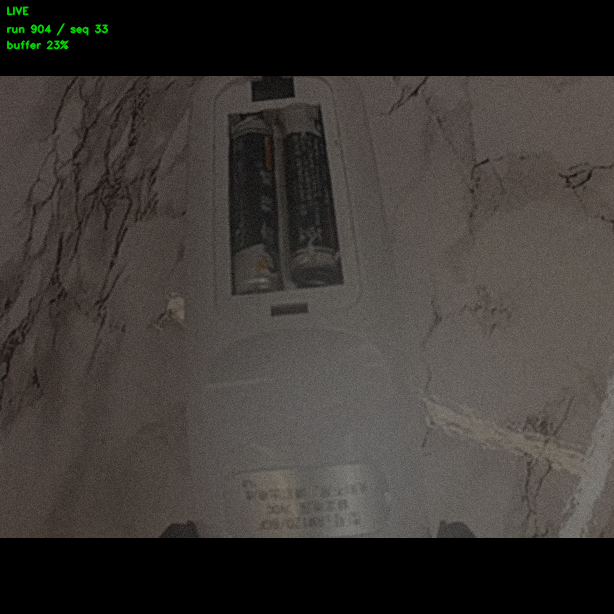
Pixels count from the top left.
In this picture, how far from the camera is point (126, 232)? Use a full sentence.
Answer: The range from the camera to point (126, 232) is 19.4 centimetres.
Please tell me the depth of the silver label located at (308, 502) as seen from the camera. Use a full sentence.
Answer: The silver label located at (308, 502) lies at roughly 8.4 centimetres from the camera.
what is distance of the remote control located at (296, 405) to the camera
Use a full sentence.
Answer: From where the picture was taken, the remote control located at (296, 405) is about 9.0 centimetres away.
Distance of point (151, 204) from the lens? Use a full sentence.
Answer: The camera is separated from point (151, 204) by 19.5 centimetres.
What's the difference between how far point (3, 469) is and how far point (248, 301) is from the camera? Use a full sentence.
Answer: Taking point (248, 301) as the reference, point (3, 469) is farther away by 8.3 centimetres.
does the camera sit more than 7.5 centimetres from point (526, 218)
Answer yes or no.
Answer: yes
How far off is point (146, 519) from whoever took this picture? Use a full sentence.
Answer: Seen from the camera, point (146, 519) lies at a depth of 16.8 centimetres.
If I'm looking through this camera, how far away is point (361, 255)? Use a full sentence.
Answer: From where the picture was taken, point (361, 255) is about 10.2 centimetres away.
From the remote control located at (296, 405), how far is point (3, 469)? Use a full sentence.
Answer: The direct distance between the remote control located at (296, 405) and point (3, 469) works out to 15.8 centimetres.
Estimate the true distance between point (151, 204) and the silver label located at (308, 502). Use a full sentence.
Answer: The 3D distance between point (151, 204) and the silver label located at (308, 502) comes to 14.5 centimetres.
